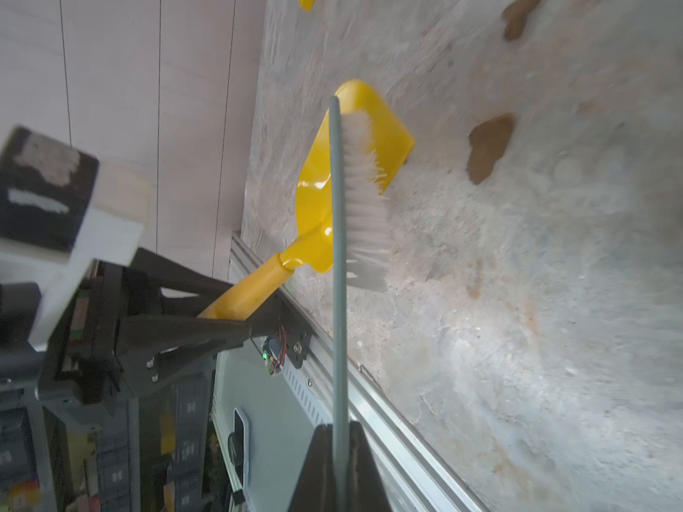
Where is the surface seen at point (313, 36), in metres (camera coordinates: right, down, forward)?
(-0.040, -0.289, 0.423)

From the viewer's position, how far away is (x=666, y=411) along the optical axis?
0.473 ft

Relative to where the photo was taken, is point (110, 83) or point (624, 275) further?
point (110, 83)

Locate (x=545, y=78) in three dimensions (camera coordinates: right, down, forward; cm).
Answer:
(13.0, -10.5, 19.2)

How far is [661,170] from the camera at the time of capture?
150mm

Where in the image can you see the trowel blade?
(316,196)

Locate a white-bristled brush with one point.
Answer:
(361, 190)

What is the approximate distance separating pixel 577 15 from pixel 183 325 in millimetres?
300

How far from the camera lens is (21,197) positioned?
10.4 centimetres

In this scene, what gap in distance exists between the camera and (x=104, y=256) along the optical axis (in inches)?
5.11

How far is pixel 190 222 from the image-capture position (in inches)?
26.15

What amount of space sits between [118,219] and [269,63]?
1.746 ft

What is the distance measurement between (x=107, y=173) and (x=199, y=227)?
1.968ft

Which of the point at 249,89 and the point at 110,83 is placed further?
the point at 249,89

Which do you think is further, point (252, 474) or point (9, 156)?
point (252, 474)

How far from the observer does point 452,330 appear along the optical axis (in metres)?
0.239

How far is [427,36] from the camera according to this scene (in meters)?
0.266

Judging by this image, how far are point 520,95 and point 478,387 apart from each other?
19.8cm

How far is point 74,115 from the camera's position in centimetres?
51.1
